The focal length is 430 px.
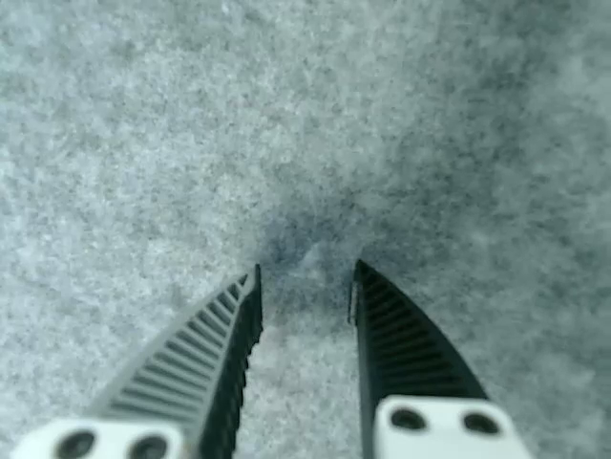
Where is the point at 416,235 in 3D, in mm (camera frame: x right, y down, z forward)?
(31, 1, 119)

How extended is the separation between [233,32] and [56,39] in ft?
0.156

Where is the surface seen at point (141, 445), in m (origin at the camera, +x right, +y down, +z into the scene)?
(-0.026, 0.034, 0.069)

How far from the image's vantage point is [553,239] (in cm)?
11.6

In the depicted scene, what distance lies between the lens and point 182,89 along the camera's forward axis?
0.115 meters

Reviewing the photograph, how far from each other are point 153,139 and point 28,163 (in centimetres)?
3.8

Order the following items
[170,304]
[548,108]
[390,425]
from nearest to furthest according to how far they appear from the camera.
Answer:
[390,425] < [548,108] < [170,304]

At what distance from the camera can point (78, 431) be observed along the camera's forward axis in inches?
2.73

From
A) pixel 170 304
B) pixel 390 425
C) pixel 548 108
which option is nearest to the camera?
pixel 390 425

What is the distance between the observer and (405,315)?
0.342 ft

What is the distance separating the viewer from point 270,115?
0.114 metres

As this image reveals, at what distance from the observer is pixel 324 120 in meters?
0.114

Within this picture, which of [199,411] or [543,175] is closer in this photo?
[199,411]

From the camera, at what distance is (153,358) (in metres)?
0.089

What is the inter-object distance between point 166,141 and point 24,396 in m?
0.098

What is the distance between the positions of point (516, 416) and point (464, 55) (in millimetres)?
103

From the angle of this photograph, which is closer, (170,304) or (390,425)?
(390,425)

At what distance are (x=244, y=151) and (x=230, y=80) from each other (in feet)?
0.060

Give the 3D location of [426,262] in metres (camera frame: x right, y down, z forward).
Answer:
(0.034, 0.008, 0.120)

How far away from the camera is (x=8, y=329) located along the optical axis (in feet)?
0.444

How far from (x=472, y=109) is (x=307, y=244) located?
55 millimetres

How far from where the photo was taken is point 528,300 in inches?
4.74

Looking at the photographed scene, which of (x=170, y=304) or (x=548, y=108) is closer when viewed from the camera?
(x=548, y=108)
